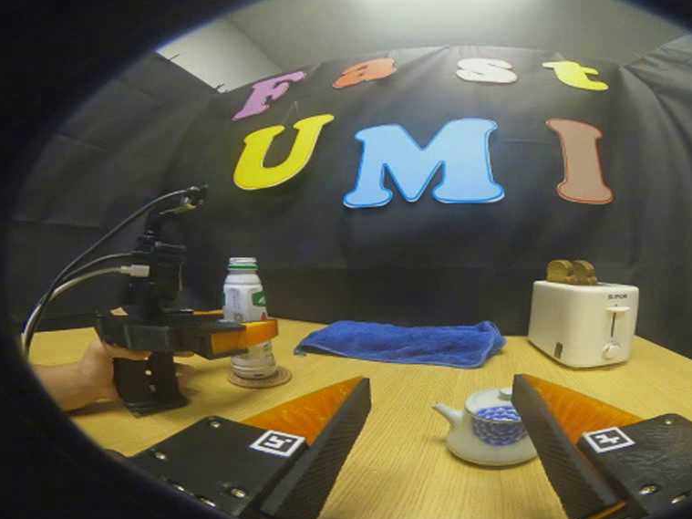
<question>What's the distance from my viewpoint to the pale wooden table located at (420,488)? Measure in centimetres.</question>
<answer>13.7</answer>
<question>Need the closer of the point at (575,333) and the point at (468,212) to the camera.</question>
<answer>point at (575,333)</answer>
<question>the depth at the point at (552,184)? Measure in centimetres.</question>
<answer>50.9</answer>
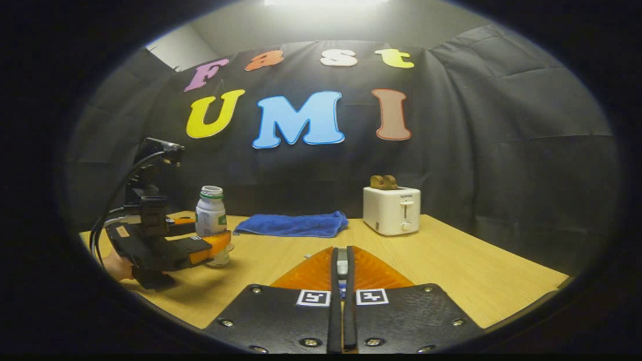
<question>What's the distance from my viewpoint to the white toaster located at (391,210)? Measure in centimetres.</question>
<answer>46.2</answer>
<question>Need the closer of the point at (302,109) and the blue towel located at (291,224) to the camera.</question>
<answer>blue towel located at (291,224)</answer>
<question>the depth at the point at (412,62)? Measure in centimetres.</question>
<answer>70.8</answer>
